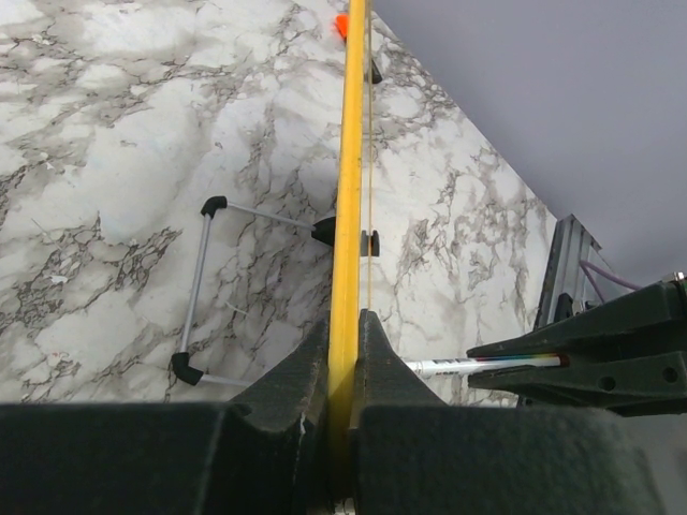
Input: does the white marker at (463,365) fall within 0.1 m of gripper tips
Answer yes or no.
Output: No
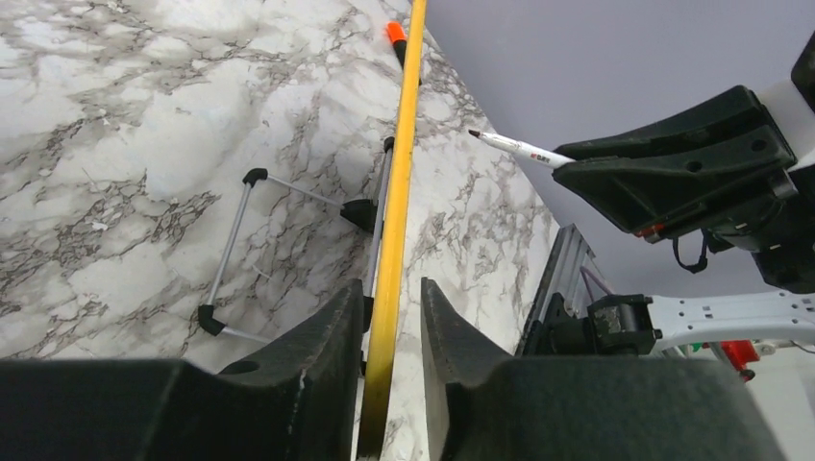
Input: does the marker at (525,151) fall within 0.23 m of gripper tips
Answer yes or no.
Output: Yes
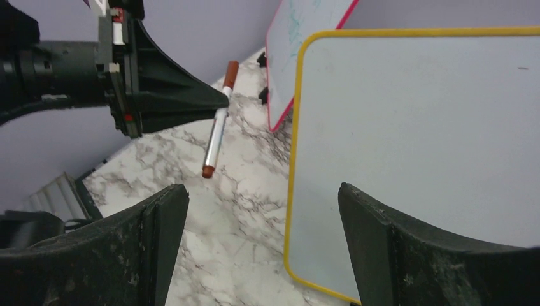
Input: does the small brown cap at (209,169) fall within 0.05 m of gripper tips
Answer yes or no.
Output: No
